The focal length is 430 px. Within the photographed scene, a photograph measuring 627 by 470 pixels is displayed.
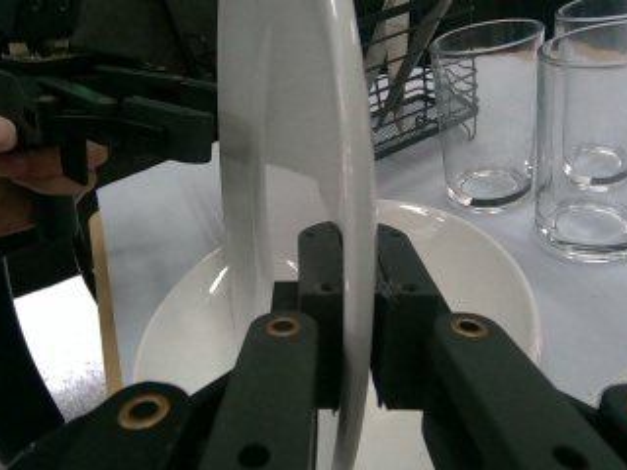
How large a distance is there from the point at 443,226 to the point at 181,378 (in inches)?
6.82

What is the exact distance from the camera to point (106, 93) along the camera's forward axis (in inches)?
9.31

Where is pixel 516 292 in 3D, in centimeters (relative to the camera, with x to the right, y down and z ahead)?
(9.6, 2.7, 20.2)

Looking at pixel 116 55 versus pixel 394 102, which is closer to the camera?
pixel 116 55

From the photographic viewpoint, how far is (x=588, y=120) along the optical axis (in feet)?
0.63

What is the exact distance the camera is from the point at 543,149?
21.8 cm

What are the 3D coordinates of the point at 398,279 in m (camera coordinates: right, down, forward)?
(0.016, 0.008, 0.081)

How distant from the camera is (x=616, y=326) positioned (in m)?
0.20

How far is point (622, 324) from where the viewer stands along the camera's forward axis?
7.81 inches

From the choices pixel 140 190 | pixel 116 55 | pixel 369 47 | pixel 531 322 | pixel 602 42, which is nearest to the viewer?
pixel 531 322

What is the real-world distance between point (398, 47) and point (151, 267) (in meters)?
0.27

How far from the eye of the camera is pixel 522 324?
7.38 inches

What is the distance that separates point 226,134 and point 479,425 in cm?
19.6

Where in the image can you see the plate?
(290, 118)

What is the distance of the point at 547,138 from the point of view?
0.21 m

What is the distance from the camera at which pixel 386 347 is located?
7.7 centimetres

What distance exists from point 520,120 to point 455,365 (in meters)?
0.22

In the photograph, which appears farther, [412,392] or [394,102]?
[394,102]
